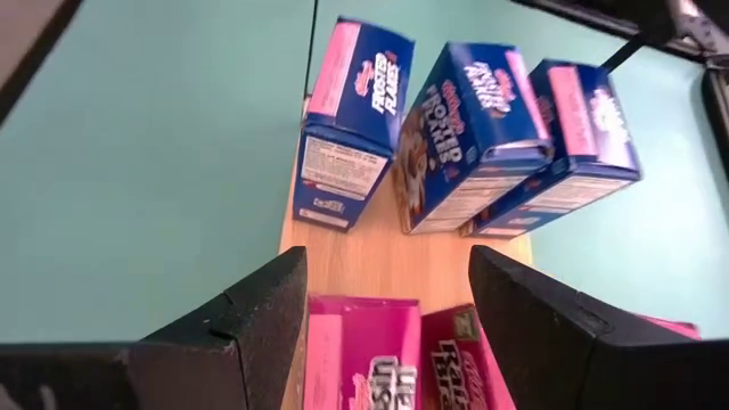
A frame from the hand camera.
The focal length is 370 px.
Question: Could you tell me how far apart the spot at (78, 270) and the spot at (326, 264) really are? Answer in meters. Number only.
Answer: 0.168

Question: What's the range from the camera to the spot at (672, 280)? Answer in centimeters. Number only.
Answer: 35.1

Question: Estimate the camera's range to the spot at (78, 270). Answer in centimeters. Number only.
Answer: 24.7

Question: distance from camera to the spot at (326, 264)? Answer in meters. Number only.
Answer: 0.249

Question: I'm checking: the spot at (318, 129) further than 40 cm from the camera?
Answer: no

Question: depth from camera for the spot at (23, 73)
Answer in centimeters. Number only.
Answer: 28.8

